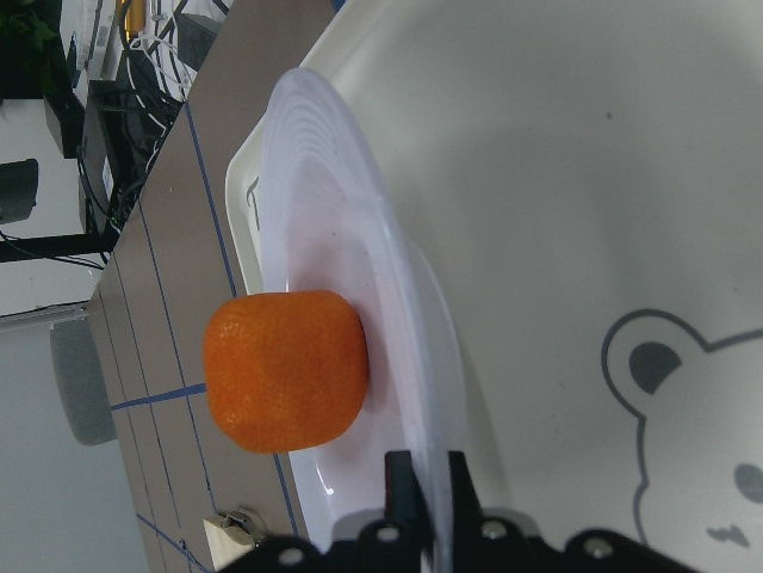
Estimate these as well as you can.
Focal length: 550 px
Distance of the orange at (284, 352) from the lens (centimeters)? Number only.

22.7

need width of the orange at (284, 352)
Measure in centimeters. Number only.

7.1

